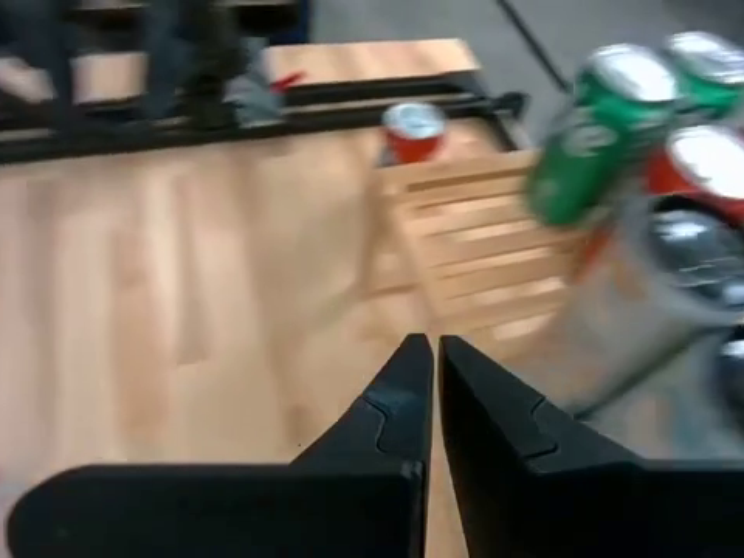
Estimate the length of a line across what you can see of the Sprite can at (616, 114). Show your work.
True span ~ 12.8 cm
Opposite edges: (558, 224), (650, 50)
Apparent span = sqrt((650 - 558)**2 + (224 - 50)**2) = 197 px
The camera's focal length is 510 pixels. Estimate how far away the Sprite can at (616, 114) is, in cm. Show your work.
Distance from the camera = focal length * true span / apparent span = 510 * 12.8 / 197 = 33.1 cm
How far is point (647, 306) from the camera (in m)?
0.186
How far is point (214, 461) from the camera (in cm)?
41.8
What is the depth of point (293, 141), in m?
0.636
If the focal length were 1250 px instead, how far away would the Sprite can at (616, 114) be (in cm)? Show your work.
Distance from the camera = focal length * true span / apparent span = 1250 * 12.8 / 197 = 81.2 cm
